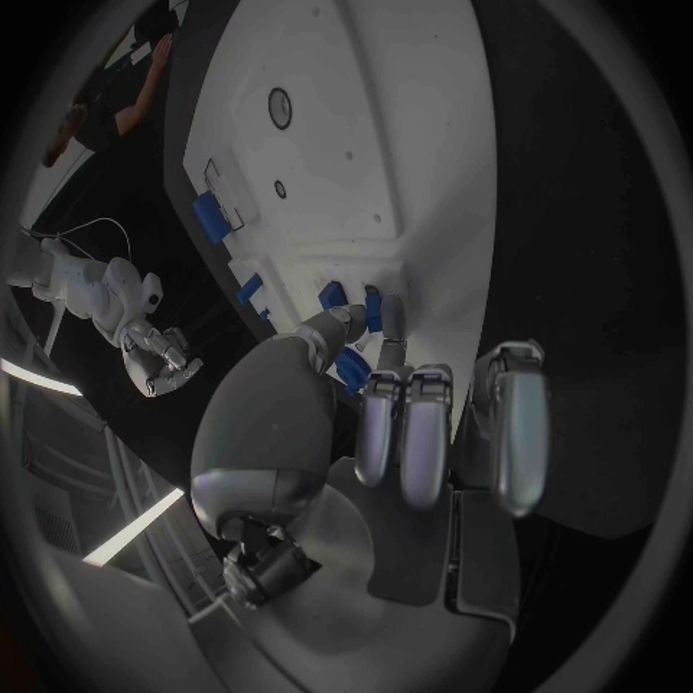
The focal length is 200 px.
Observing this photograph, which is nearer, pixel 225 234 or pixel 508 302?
pixel 508 302

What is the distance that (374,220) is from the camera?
0.098 m

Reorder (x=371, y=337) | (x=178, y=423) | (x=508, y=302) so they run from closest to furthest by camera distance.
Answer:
(x=508, y=302) → (x=371, y=337) → (x=178, y=423)

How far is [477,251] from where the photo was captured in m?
0.082

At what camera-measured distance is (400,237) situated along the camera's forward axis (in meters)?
0.105

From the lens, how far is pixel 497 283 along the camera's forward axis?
0.086 metres

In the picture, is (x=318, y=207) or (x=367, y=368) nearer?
(x=318, y=207)

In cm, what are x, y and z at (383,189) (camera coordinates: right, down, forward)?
(1.6, -6.3, 8.4)

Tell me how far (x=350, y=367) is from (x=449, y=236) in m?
0.175

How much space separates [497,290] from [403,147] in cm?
7.8

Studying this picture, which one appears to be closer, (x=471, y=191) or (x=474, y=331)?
(x=471, y=191)

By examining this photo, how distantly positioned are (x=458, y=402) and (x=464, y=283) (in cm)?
10.4

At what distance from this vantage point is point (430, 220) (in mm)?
87

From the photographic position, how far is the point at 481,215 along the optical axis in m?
0.070

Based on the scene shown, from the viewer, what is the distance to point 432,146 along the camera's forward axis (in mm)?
64

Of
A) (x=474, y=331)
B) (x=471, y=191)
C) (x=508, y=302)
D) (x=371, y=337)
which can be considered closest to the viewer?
(x=471, y=191)

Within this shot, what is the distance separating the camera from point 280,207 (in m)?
0.136

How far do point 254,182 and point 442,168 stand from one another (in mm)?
163

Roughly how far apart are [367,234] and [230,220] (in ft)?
0.576

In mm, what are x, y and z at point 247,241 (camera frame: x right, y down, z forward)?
(-140, -116, 230)

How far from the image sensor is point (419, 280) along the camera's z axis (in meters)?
0.116

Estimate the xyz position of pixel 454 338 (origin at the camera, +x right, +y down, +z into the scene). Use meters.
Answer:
(0.073, -0.006, 0.126)

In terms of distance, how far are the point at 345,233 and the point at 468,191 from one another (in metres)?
0.074
